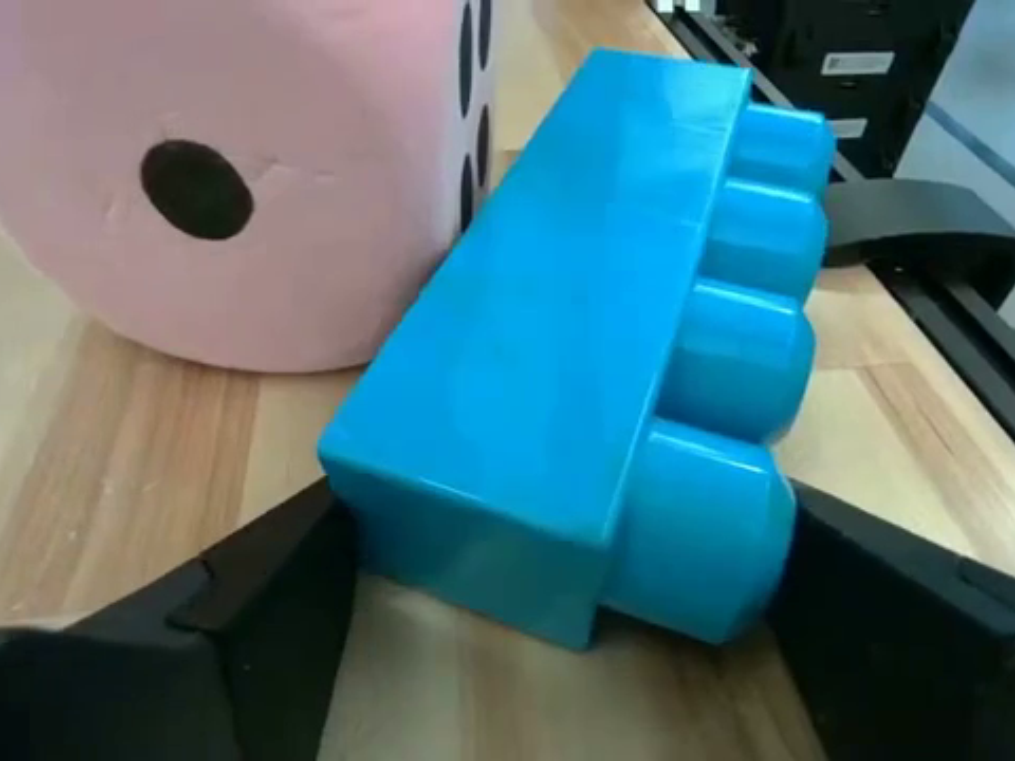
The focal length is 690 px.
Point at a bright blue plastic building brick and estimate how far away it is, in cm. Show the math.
Pixel: (578, 368)
Edges: (397, 326), (809, 374)
Size in the image = √((809 - 397)² + (374 - 326)²) = 415 px
Actual size ≈ 5.9 cm
Distance from the camera = focal length × actual size / size in the image = 690 × 5.9 / 415 = 9.8 cm
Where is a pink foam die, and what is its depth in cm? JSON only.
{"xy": [218, 178], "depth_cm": 9.9}
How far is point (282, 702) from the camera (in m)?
0.074
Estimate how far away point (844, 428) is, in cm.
12.9
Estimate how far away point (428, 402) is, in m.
0.090
